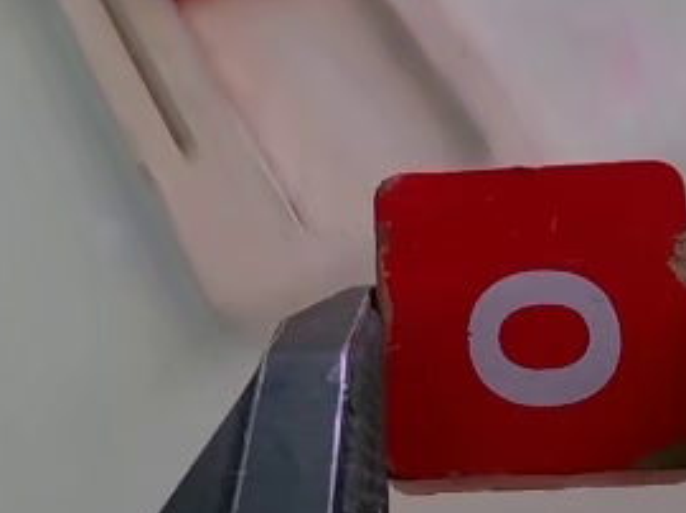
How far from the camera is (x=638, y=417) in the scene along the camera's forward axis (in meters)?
0.091

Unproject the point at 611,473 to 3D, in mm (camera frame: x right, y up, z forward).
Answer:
(25, -20, 90)

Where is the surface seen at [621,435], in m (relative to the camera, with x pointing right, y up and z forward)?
(0.026, -0.017, 0.090)

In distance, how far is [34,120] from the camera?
0.617 ft

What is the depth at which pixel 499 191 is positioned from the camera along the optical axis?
0.101 m

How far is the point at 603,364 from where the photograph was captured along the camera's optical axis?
0.305 ft

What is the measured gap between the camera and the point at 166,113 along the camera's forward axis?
18.0 centimetres

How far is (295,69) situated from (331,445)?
12.4cm

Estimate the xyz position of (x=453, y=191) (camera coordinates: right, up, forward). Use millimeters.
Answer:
(11, 7, 102)

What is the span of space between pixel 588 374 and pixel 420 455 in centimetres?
1.7

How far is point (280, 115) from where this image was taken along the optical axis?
0.180m

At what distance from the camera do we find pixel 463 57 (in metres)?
0.179

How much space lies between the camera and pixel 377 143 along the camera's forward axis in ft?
0.572

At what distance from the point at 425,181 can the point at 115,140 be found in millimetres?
96

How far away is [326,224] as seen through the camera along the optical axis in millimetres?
167

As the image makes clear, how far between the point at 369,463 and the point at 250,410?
1.1 centimetres

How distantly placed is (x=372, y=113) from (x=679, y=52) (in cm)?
5.8
